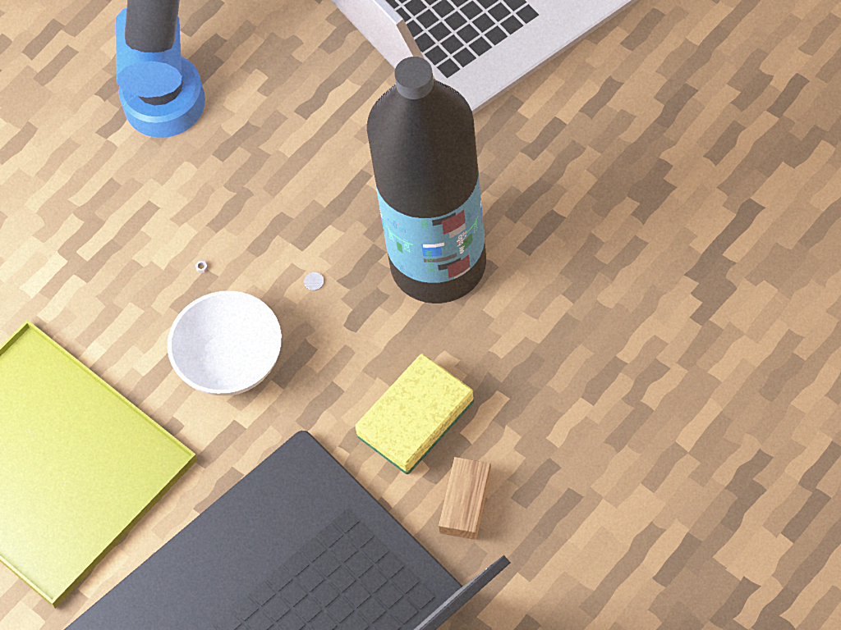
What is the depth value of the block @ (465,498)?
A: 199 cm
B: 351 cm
A
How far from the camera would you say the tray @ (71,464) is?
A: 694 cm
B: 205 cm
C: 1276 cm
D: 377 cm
B
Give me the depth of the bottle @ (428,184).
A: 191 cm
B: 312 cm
A
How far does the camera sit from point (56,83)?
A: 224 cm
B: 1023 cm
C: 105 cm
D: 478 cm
A
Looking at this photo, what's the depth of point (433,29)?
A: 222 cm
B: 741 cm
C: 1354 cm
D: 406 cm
A
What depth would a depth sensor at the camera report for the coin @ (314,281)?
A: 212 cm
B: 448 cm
A
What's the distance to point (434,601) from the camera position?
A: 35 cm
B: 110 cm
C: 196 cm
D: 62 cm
C
